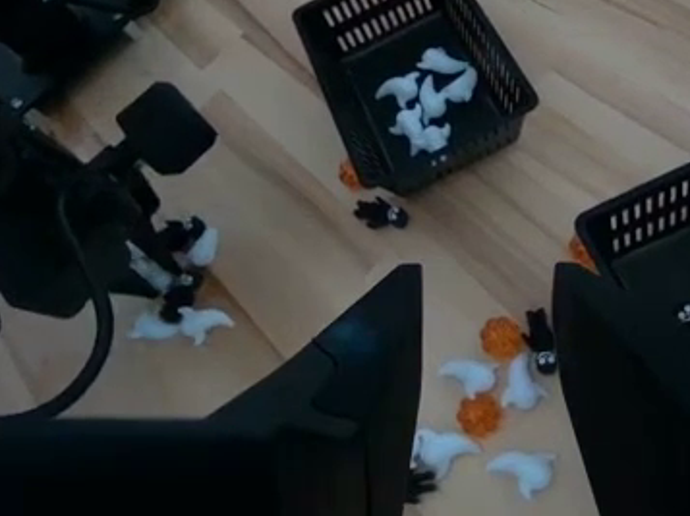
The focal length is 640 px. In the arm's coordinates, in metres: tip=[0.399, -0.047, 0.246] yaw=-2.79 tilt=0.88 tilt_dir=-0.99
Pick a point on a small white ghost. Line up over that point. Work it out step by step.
Small white ghost: pixel (530, 466)
Going straight down, the gripper lands at: (577, 437)
Error right in the picture ≈ -0.024 m
Error up in the picture ≈ -0.014 m
Picture right, in the arm's axes = (cos(yaw), sin(yaw)) = (cos(-2.79), sin(-2.79)) = (-0.939, -0.344)
Picture up, in the arm's axes = (-sin(yaw), cos(yaw)) = (0.344, -0.939)
Move = error right * picture right + error up * picture up = -0.024 * (-0.939, -0.344) + (-0.014) * (0.344, -0.939) = (0.018, 0.021) m
Goal = tip + move = (0.399, -0.047) + (0.018, 0.021) = (0.417, -0.026) m
Length of the move = sqrt(0.018^2 + 0.021^2) = 0.028 m
Already lined up (within 0.02 m)? 0.028 >= 0.02, so no
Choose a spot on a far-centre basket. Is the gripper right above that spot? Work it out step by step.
Far-centre basket: pixel (406, 10)
Going straight down, the gripper lands at: (577, 437)
Error right in the picture ≈ -0.089 m
Error up in the picture ≈ 0.289 m
Picture right, in the arm's axes = (cos(yaw), sin(yaw)) = (cos(-2.79), sin(-2.79)) = (-0.939, -0.344)
Picture up, in the arm's axes = (-sin(yaw), cos(yaw)) = (0.344, -0.939)
Move = error right * picture right + error up * picture up = -0.089 * (-0.939, -0.344) + 0.289 * (0.344, -0.939) = (0.183, -0.241) m
Goal = tip + move = (0.399, -0.047) + (0.183, -0.241) = (0.582, -0.288) m
Length of the move = sqrt(0.183^2 + (-0.241)^2) = 0.303 m
Lined up (within 0.02 m)? 0.303 >= 0.02, so no
